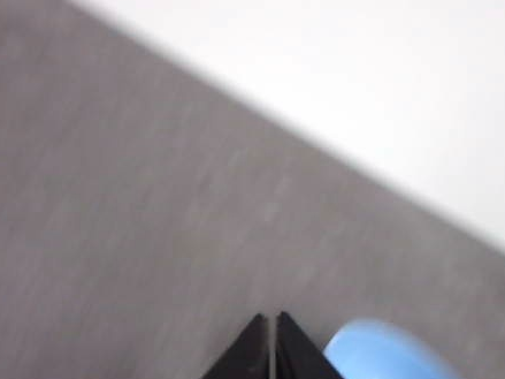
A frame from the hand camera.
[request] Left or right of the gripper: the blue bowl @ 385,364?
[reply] right
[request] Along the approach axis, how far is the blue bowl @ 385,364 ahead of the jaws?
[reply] 20.2 centimeters
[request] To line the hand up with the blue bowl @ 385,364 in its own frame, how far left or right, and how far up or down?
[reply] right 7.9 centimeters / down 16.6 centimeters
